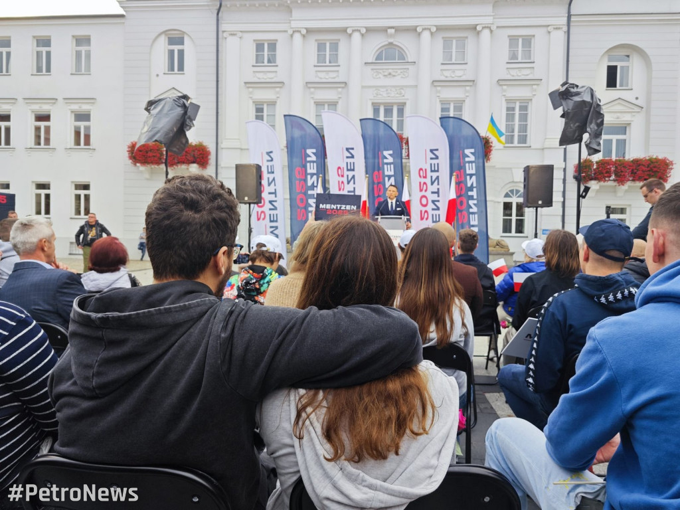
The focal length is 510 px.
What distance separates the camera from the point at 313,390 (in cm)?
129

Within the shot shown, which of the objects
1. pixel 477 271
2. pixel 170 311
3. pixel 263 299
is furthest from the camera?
pixel 477 271

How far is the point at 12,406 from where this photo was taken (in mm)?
1759

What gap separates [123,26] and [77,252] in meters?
9.92

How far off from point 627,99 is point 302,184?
1604 cm

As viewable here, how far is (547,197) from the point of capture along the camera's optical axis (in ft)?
34.0

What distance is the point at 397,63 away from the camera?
21.4m

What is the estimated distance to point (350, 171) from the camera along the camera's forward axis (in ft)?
39.9

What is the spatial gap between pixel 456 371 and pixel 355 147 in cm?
959

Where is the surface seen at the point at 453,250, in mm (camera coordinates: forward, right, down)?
(9062, 2005, -88)

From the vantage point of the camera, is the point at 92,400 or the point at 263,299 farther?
the point at 263,299

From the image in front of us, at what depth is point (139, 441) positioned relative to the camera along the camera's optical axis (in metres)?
1.30

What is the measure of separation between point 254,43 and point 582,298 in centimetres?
2179

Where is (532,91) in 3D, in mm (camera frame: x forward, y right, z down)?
(20812, 7773, -6591)

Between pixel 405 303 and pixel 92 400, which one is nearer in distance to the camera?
pixel 92 400

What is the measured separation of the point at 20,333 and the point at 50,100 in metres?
24.9

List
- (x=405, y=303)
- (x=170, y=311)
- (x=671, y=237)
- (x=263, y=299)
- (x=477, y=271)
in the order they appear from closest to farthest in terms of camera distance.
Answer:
(x=170, y=311)
(x=671, y=237)
(x=405, y=303)
(x=263, y=299)
(x=477, y=271)

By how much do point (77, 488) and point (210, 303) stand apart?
57 cm

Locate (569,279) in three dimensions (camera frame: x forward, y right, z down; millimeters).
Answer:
(4004, 1785, 189)

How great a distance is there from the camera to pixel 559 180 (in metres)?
20.6

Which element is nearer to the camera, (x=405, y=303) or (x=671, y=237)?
(x=671, y=237)

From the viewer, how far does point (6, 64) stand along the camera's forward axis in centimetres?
2319

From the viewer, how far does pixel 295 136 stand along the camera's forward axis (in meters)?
11.9
